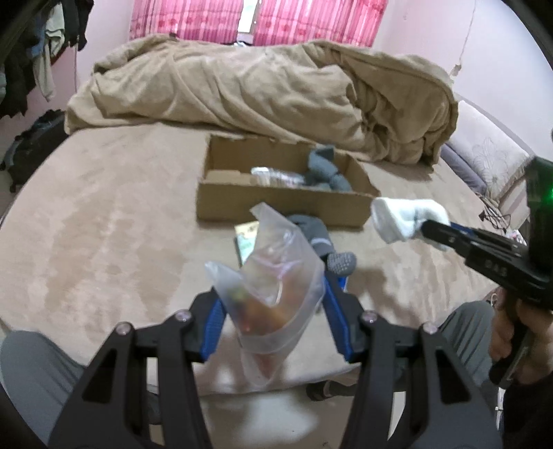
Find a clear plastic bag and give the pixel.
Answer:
(273, 276)

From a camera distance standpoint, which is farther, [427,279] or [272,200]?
[427,279]

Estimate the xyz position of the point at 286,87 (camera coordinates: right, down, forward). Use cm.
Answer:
(2.6, -30.9, 41.2)

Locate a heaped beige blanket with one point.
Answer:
(259, 97)

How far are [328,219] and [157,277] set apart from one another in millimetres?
231

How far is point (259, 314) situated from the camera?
0.355 feet

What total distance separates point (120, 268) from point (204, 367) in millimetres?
142

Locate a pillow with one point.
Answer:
(484, 155)

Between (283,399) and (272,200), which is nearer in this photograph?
(272,200)

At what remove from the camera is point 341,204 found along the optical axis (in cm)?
27.1

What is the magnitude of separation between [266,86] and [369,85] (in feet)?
0.919

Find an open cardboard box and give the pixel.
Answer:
(277, 207)

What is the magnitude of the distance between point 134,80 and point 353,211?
1.885ft

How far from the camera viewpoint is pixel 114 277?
18.2 centimetres

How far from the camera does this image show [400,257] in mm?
306

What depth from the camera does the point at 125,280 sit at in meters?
0.185

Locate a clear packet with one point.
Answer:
(273, 176)

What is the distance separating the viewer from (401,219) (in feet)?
0.586

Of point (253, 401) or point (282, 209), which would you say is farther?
point (253, 401)

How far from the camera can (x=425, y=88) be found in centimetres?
33.6

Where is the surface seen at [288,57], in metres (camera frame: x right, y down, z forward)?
(0.044, -0.530, 0.526)

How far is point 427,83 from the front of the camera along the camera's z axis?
0.324 m
